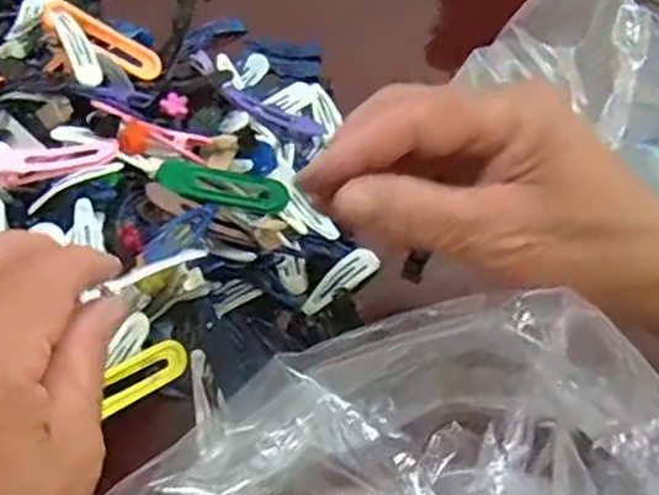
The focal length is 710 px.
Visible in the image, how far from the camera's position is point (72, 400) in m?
0.20

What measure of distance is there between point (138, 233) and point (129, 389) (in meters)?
0.06

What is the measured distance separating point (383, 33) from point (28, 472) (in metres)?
0.56

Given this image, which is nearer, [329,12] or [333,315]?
[333,315]

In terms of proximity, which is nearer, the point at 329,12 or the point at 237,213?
the point at 237,213

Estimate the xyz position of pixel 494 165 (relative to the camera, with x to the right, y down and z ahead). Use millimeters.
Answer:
(54, -27, 237)

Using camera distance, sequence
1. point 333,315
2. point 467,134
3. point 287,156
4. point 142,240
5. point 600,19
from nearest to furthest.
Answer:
point 467,134
point 142,240
point 333,315
point 287,156
point 600,19

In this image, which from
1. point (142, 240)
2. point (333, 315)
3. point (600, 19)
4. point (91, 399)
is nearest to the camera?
point (91, 399)

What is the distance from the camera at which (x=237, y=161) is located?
323mm

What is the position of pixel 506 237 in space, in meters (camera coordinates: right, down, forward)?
(0.056, -0.003, 0.227)

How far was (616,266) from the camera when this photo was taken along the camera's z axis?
0.753 feet

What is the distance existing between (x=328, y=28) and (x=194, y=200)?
0.42m

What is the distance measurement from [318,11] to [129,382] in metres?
0.49

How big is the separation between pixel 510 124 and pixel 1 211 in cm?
20.4

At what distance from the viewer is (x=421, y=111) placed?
0.774 feet

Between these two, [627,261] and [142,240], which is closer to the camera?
[627,261]

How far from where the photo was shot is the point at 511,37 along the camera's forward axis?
0.42 metres

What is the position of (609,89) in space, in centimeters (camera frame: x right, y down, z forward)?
(15.7, -8.9, 40.7)

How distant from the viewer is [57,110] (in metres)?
0.31

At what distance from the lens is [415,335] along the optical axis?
22.7 centimetres

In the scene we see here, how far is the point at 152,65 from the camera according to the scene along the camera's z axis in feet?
1.13

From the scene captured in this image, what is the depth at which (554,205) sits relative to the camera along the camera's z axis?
0.750 feet

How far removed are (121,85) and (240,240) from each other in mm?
99
